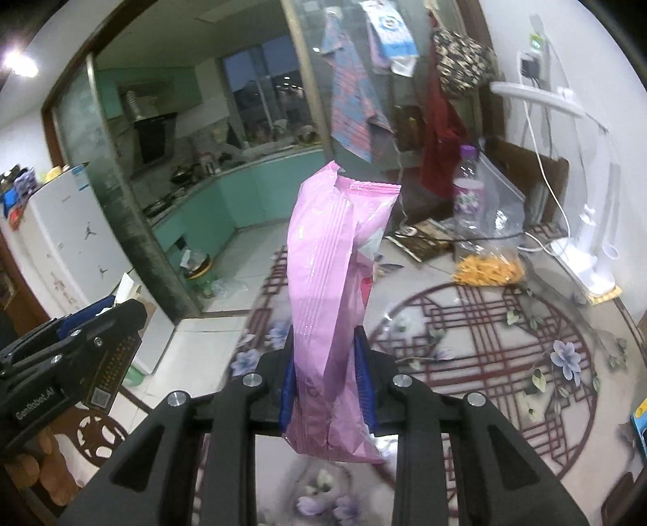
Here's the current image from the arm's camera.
1. If I'm looking through this camera, how far away is the table at x=485, y=332? Tell me briefly.
Somewhere near 0.35 metres.
2. depth of the purple-labelled bottle at x=467, y=190
Tell me briefly.
Close to 0.39 metres.
3. What's the distance to the spot at x=145, y=283 from the camera position? Tell me briefly.
The camera is 1.57 metres from the spot at x=145, y=283.
4. Could you check if the pink plastic snack bag at x=332, y=291 is closer to the camera than 0.23 metres?
Yes
